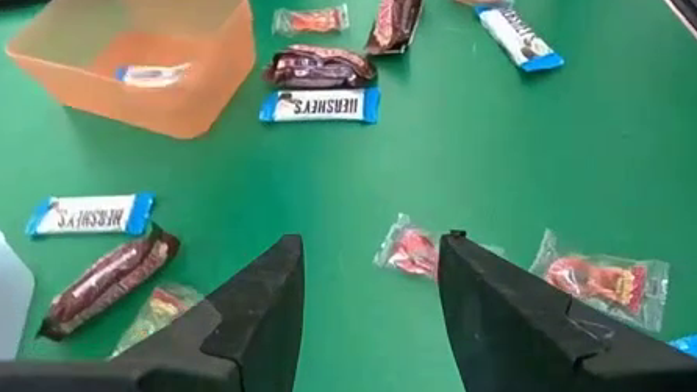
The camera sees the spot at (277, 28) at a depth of 464 millimetres.
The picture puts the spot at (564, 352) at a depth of 62 millimetres.
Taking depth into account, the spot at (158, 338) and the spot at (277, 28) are 439 millimetres apart.
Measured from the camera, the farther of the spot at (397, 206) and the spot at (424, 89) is the spot at (424, 89).
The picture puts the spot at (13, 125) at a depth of 440 millimetres.
